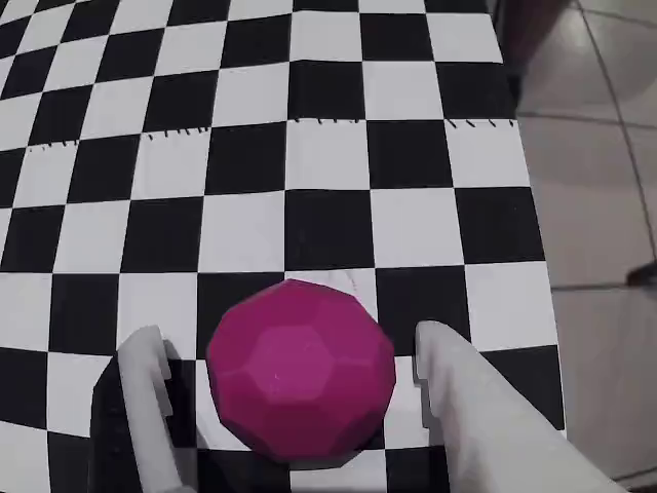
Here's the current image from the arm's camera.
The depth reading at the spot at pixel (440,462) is 109 mm.
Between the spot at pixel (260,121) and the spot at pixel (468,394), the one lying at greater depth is the spot at pixel (260,121).
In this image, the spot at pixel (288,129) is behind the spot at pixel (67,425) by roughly 31 mm.
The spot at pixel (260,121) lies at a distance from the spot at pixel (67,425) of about 91 mm.
